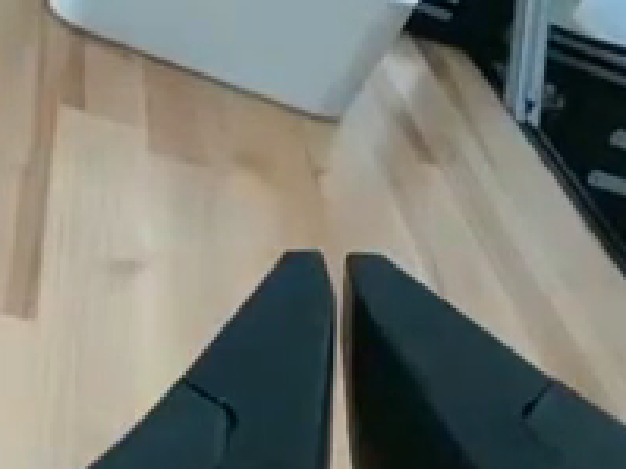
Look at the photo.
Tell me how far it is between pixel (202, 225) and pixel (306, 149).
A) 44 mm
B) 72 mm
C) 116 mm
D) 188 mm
C
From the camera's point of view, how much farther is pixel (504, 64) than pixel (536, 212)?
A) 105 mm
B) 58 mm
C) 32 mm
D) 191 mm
D
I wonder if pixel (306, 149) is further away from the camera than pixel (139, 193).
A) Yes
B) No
A
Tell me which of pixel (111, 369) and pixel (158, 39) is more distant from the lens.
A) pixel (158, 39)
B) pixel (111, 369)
A
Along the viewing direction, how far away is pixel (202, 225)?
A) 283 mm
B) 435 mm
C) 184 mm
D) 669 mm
B
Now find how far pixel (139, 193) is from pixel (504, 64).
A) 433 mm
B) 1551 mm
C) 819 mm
A
